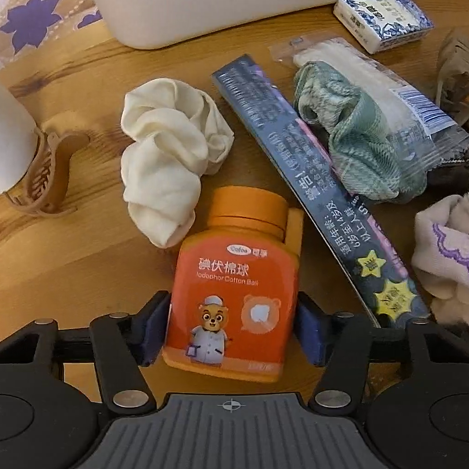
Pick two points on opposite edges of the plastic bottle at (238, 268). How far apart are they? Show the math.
Real size ≈ 7.2 cm
Opposite edges: (220, 376), (252, 188)
Size in the image = √((252 − 220)² + (376 − 188)²) = 191 px
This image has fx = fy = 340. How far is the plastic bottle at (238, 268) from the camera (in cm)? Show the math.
Distance from the camera = focal length × real size / size in the image = 340 × 7.2 / 191 = 12.8 cm
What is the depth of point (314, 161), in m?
0.146
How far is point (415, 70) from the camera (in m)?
0.192
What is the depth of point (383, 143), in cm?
13.7
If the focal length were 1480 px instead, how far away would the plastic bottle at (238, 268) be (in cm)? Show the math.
Distance from the camera = focal length × real size / size in the image = 1480 × 7.2 / 191 = 55.8 cm
